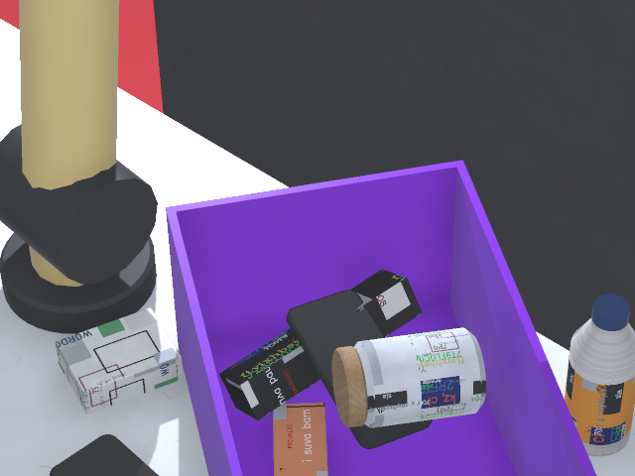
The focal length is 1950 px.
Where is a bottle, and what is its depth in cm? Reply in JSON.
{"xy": [602, 377], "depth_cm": 159.3}
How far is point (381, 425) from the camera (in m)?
1.570
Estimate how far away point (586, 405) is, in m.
1.622
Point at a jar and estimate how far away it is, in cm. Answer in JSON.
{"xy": [409, 378], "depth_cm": 154.8}
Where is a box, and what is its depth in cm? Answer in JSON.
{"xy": [119, 360], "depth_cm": 170.9}
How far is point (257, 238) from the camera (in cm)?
168.3
